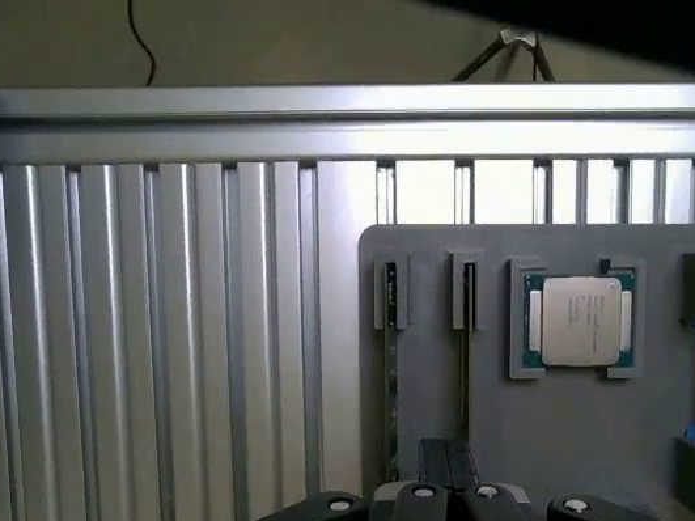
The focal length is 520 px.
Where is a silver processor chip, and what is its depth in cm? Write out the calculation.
Pixel: (581, 306)
Opposite edges: (581, 276), (581, 365)
Size in pixels = 365 - 276 = 89 px
True size ≈ 4.2 cm
Distance from the camera = focal length * true size / size in pixels = 520 * 4.2 / 89 = 24.5 cm
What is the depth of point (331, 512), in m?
0.103
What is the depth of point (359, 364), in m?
0.266
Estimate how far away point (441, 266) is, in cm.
25.8
